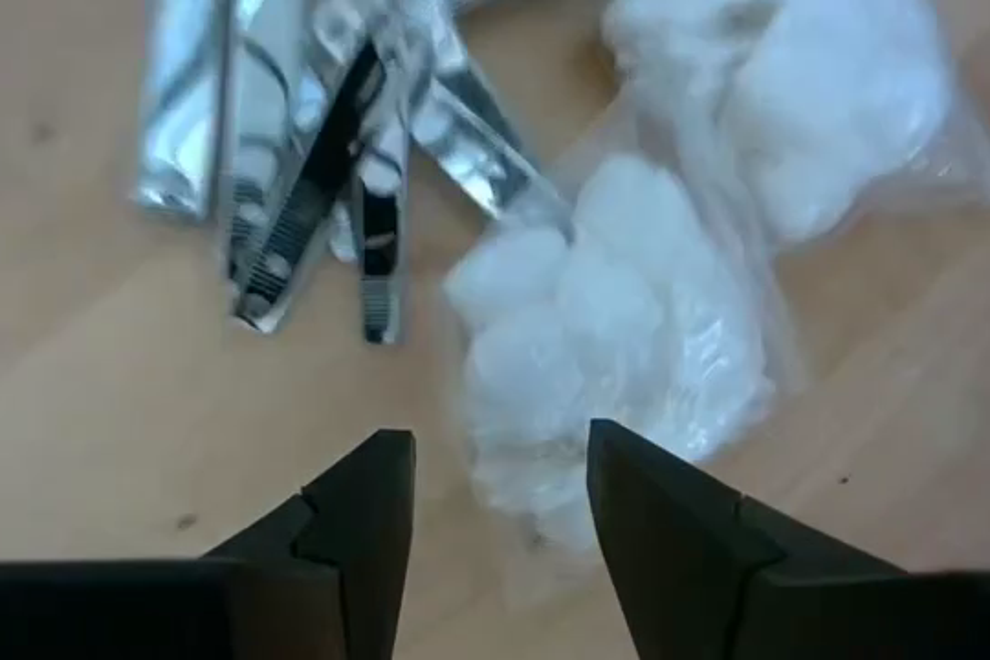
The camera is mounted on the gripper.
Q: Moving your eyes downward from the top of the picture, which do you hit first: the foil sachets at x=310, y=149 or the white packet at x=622, y=358?
A: the foil sachets
Q: For a person facing the camera, which one is on their right, the foil sachets at x=310, y=149 or the white packet at x=622, y=358?
A: the foil sachets
Q: With a left-right mirroring error, which side of the gripper would the foil sachets at x=310, y=149 show up on in the camera image, right or left?
A: right
